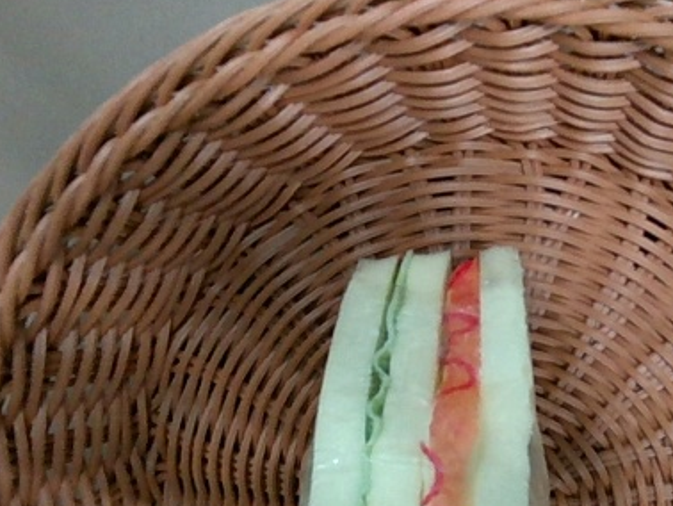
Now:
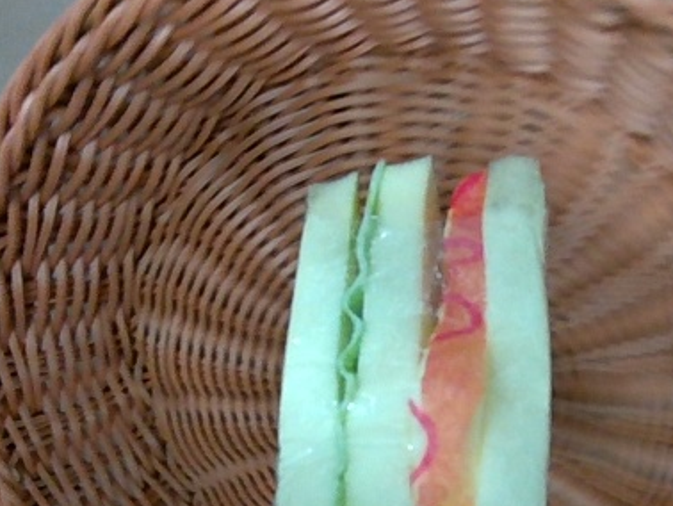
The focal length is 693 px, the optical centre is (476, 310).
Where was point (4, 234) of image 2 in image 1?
[37, 296]
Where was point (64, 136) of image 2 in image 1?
[134, 191]
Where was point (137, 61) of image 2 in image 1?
[239, 119]
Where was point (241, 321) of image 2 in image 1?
[288, 414]
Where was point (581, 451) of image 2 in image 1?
out of view
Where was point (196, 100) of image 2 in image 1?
[284, 166]
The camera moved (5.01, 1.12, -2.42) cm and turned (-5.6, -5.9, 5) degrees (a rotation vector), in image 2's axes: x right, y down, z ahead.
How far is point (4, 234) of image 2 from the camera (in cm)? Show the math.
In image 1: (37, 296)
Lens distortion: small
Corrected for the turn = (37, 296) rotated by (5.6, 5.9, -5) degrees = (127, 264)
Shift in x = 127 - 4 = 123 px
Pixels from centre = 127 - 476 = -349 px
Depth = (focal length * move right - pixels from centre * move ahead) / shift = (693 * 5.01 - (-349) * (-2.42)) / 123 = (3471.93 - 844.58) / 123 = 2627.35 / 123 = 21.4 cm
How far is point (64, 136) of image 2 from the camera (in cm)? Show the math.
In image 1: (134, 191)
Lens distortion: small
Corrected for the turn = (134, 191) rotated by (5.6, 5.9, -5) degrees = (202, 154)
Shift in x = 202 - 64 = 138 px
Pixels from centre = 202 - 476 = -274 px
Depth = (focal length * move right - pixels from centre * move ahead) / shift = (693 * 5.01 - (-274) * (-2.42)) / 138 = (3471.93 - 663.08) / 138 = 2808.85 / 138 = 20.4 cm
